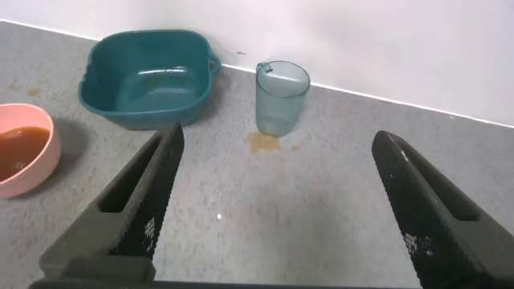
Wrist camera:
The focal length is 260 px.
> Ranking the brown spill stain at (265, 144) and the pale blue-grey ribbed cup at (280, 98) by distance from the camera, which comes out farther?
That would be the brown spill stain.
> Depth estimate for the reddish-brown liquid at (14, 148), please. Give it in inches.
It's 15.8 inches away.
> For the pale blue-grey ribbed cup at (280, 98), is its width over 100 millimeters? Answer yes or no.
no
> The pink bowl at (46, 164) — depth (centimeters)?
Estimated at 35.9 centimeters.
